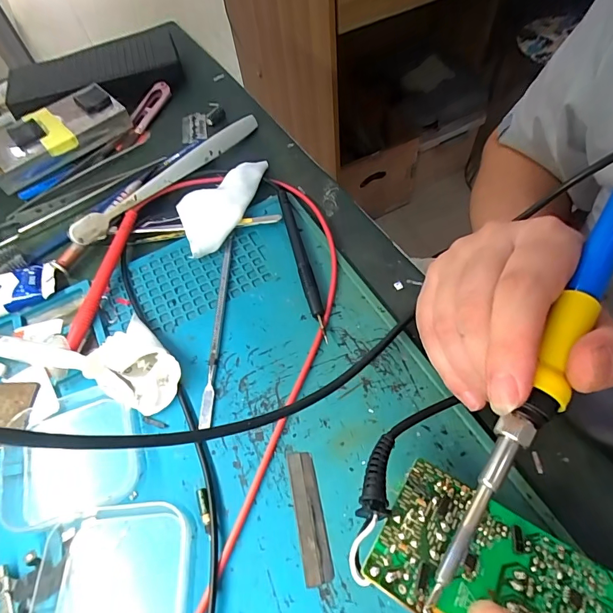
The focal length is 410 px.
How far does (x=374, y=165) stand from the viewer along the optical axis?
45.68 inches

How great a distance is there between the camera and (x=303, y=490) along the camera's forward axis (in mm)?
204

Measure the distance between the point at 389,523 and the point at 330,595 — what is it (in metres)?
0.050

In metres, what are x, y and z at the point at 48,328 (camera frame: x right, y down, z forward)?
(-0.167, 0.014, 0.266)

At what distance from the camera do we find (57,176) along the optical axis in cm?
35.8

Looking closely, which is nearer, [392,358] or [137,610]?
[137,610]

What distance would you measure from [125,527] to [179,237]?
0.623 feet

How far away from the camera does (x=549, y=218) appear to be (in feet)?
0.596

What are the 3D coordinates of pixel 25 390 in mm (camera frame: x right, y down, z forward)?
(-165, 49, 241)

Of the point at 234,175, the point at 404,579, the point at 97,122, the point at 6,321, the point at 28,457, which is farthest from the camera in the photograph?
the point at 97,122

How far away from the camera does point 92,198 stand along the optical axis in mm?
332

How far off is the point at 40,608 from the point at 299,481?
127mm

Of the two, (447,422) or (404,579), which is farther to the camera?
(447,422)

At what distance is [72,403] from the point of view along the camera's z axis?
235mm

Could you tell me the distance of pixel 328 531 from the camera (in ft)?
0.637

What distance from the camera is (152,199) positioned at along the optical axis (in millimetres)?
312

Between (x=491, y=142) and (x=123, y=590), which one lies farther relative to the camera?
(x=491, y=142)

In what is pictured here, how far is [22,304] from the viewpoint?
0.896ft

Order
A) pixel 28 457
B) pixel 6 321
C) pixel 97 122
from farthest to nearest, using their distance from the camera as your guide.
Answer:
pixel 97 122
pixel 6 321
pixel 28 457

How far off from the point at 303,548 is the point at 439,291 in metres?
0.138

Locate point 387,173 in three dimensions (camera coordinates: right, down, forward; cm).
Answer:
(24.1, -39.4, 121.6)

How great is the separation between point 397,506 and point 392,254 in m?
0.164
